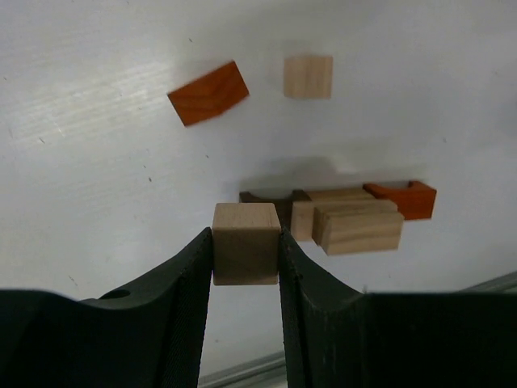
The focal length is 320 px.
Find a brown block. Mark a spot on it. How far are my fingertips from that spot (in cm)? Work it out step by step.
Where the fingertips would meet: at (245, 232), depth ≈ 14.9 cm
Brown block: at (245, 228), depth ≈ 13.6 cm
Ahead = object depth - fingertip depth = 13.6 - 14.9 = -1.3 cm
Right of the fingertips ≈ 0.0 cm
Down from the fingertips ≈ -0.3 cm
Straight-line distance = √(ahead² + right² + down²) = √((-1.3)² + 0.0² + (-0.3)²) = 1.3 cm
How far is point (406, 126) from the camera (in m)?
0.291
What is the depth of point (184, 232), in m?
0.290
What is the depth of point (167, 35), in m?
0.231
